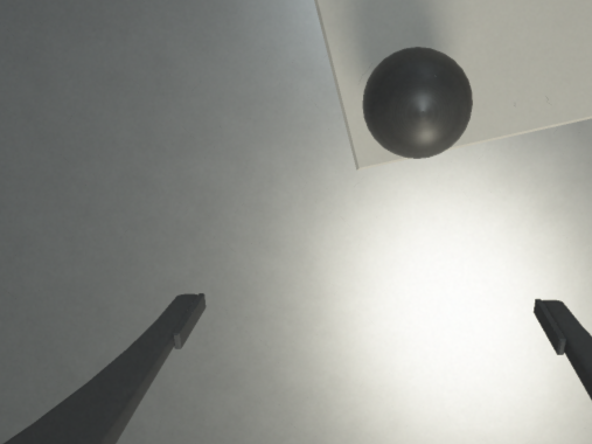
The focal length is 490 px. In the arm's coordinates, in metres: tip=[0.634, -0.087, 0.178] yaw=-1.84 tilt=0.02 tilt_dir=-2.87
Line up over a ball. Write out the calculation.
Ball: pixel (417, 103)
Going straight down, the gripper lands at: (368, 141)
Error right in the image ≈ 0.023 m
Error up in the image ≈ 0.031 m
Image right, in the arm's axes = (cos(yaw), sin(yaw)) = (cos(-1.84), sin(-1.84)) = (-0.266, -0.964)
Image up, in the arm's axes = (-sin(yaw), cos(yaw)) = (0.964, -0.266)
Move = error right × image right + error up × image up = 0.023 × (-0.266, -0.964) + 0.031 × (0.964, -0.266) = (0.024, -0.030) m
Target = tip + move = (0.634, -0.087) + (0.024, -0.030) = (0.658, -0.117) m
Distance to move = √(0.024² + (-0.030)²) = 0.038 m
Lined up already (within 0.02 m)? 0.038 ≥ 0.02, so no
